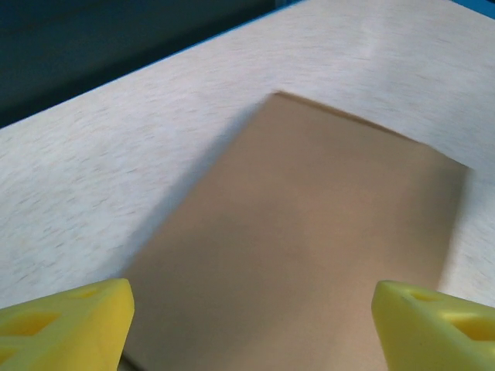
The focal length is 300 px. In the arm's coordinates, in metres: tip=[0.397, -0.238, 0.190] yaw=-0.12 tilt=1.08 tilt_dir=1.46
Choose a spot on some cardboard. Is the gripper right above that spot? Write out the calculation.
Cardboard: pixel (322, 204)
Spot straight below the gripper: (254, 346)
Offset right in the image ≈ 0.055 m
Offset up in the image ≈ 0.104 m
Image right, in the arm's axes = (cos(yaw), sin(yaw)) = (cos(-0.12), sin(-0.12)) = (0.993, -0.120)
Image up, in the arm's axes = (-sin(yaw), cos(yaw)) = (0.120, 0.993)
Move = offset right × image right + offset up × image up = 0.055 × (0.993, -0.120) + 0.104 × (0.120, 0.993) = (0.067, 0.097) m
Goal = tip + move = (0.397, -0.238) + (0.067, 0.097) = (0.464, -0.141) m
Distance to move = √(0.067² + 0.097²) = 0.118 m
Lined up (within 0.02 m)? 0.118 ≥ 0.02, so no
